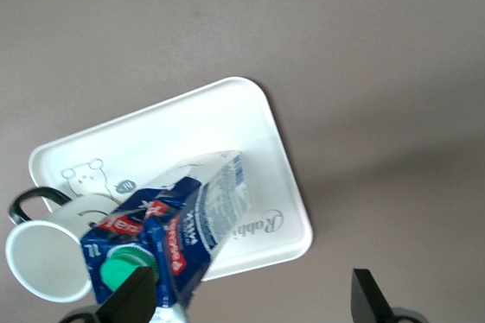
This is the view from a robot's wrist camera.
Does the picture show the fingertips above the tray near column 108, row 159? no
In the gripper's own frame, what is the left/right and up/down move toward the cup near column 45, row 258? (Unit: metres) 0.249 to the left, 0.079 down
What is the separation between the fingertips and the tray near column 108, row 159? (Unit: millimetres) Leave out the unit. 307
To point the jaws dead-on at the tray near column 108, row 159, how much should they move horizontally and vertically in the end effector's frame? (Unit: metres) 0.190 to the left, 0.028 up
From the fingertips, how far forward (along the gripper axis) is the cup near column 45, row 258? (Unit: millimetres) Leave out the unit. 202
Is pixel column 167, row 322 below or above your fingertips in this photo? below
